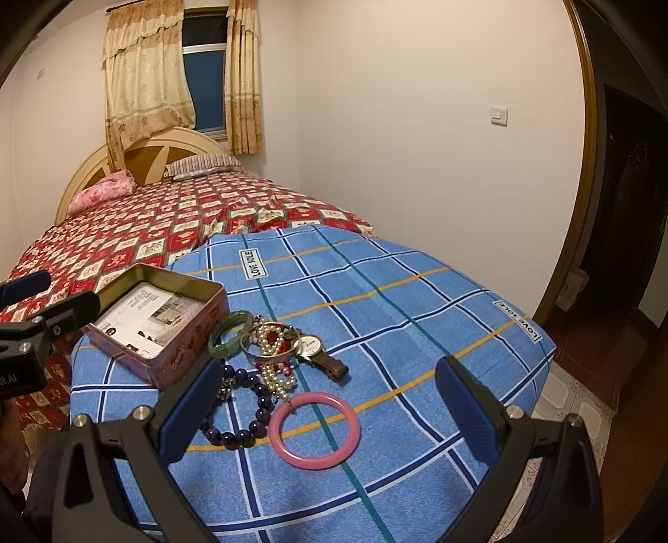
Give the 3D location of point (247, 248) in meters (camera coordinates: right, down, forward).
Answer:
(-0.153, -0.072, 0.482)

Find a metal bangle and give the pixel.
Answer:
(272,338)

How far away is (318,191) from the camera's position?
230.4cm

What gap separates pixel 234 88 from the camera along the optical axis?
170.4 cm

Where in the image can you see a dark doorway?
(626, 209)

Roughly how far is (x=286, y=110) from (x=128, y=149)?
1.562 m

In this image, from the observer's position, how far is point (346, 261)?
444 millimetres

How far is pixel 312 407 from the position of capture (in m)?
0.219

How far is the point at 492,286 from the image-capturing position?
113.7 centimetres

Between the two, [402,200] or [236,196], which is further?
[402,200]

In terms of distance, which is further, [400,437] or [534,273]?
[534,273]

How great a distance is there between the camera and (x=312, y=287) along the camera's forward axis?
390mm

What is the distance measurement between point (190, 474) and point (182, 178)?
2.026 meters

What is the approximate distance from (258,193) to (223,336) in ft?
2.790

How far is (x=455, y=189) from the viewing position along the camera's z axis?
116.0cm

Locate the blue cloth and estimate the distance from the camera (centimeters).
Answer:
(376, 293), 37.0 centimeters

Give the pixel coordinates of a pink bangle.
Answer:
(314, 429)

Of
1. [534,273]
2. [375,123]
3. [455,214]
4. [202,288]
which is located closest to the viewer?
[202,288]

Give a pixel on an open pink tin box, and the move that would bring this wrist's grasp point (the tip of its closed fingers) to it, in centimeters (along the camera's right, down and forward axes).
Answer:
(175, 359), offset (-15.8, 4.2, 9.8)

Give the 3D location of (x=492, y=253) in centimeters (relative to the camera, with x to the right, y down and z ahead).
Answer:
(84.1, -16.1, 109.0)

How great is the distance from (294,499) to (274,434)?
63mm

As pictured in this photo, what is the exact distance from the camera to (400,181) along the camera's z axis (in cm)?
146.6
